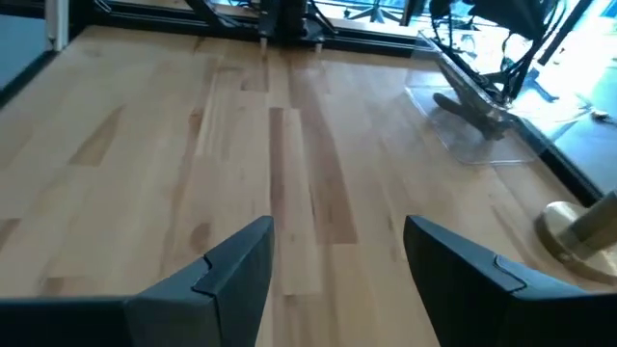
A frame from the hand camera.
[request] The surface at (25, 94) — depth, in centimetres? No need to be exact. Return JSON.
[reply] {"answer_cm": 39}
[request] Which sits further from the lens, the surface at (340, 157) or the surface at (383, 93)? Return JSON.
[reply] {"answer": "surface at (383, 93)"}
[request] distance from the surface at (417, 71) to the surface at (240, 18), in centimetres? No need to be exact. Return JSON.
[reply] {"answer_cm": 37}
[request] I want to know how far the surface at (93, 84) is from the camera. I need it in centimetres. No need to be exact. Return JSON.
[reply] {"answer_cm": 43}
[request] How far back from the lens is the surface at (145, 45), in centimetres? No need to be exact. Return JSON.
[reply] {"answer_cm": 53}
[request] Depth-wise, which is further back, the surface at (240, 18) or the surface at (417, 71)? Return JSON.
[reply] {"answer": "surface at (240, 18)"}
